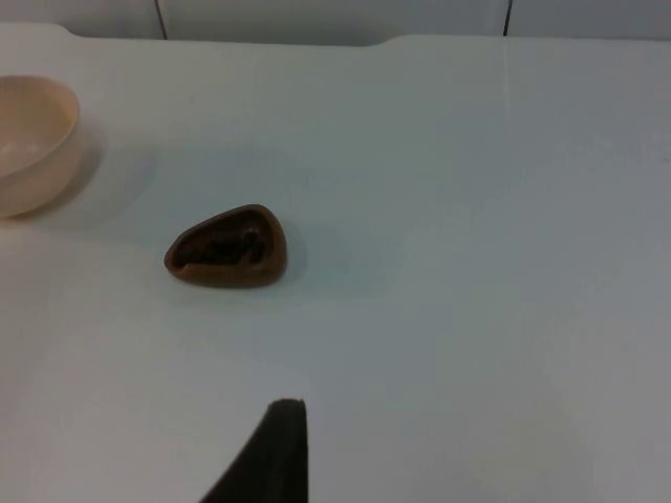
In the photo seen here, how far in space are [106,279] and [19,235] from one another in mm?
99

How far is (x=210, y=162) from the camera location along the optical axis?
1.968ft

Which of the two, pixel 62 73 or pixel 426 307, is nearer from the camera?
pixel 426 307

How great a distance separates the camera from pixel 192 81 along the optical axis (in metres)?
0.689

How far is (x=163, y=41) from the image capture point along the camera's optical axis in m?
0.744

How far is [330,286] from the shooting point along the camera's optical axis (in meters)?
0.496

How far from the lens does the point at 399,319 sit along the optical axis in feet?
1.553

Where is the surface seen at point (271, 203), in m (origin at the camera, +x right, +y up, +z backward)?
(-0.056, 0.058, -0.560)

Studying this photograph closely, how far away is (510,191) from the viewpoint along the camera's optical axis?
558 millimetres

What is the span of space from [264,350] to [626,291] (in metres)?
0.272

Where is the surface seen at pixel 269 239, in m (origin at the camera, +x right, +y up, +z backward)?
(-0.050, 0.024, -0.500)

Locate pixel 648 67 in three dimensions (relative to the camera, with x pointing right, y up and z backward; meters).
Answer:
(0.327, 0.211, -0.672)

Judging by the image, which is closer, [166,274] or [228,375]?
[228,375]

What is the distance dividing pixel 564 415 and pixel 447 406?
0.075 metres

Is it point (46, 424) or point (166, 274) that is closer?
point (46, 424)

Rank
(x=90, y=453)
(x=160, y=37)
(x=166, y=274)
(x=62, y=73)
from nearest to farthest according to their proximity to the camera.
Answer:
(x=90, y=453), (x=166, y=274), (x=62, y=73), (x=160, y=37)

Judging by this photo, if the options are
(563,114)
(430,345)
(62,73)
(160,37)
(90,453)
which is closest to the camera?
(90,453)

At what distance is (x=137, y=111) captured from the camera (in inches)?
25.82

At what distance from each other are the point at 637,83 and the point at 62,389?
602mm

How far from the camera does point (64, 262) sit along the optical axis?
52.4cm

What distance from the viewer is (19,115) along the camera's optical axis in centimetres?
59.8

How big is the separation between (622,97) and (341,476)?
1.560 ft

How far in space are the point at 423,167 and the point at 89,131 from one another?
1.082ft
